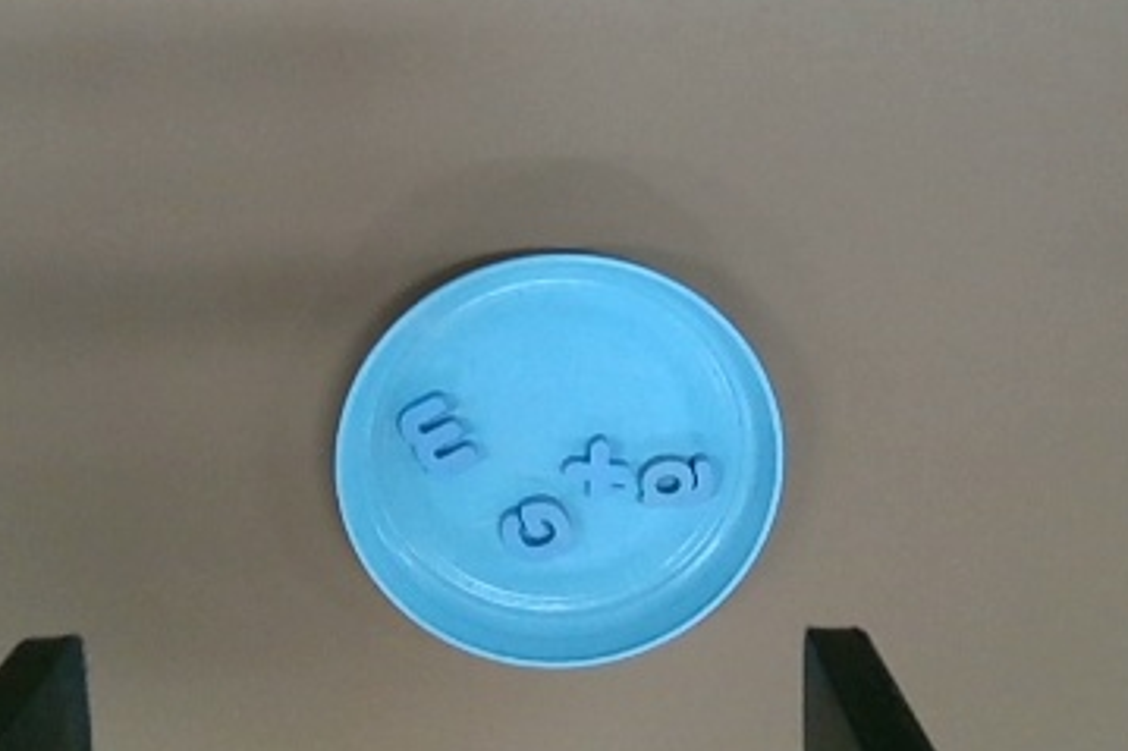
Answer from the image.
How much is the width of the blue plate, in centimeters?
19.4
What's the z-distance of the blue plate from the camera, in centimeters?
54.8
